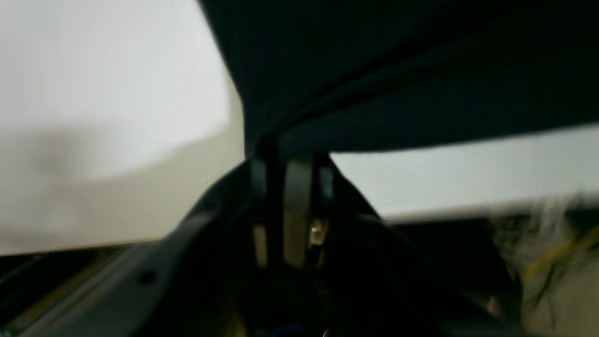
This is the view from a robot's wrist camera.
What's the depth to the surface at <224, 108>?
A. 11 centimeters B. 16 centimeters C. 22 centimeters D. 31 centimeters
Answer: B.
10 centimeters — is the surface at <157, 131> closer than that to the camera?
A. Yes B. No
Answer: B.
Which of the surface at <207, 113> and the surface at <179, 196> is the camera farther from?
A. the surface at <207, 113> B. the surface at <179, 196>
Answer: B.
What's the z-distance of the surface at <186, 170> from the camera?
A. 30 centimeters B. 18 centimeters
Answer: B.
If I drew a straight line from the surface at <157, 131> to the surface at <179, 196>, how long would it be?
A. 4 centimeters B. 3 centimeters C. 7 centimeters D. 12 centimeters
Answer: A.
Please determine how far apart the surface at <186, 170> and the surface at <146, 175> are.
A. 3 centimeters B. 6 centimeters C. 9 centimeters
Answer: A.
